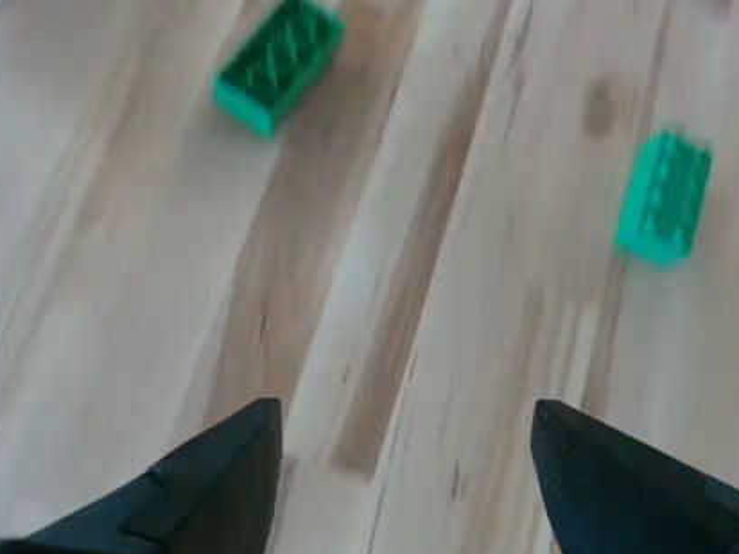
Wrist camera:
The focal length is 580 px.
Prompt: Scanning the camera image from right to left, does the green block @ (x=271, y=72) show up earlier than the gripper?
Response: No.

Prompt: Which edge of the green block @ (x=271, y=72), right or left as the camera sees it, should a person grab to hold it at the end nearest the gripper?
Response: Right.

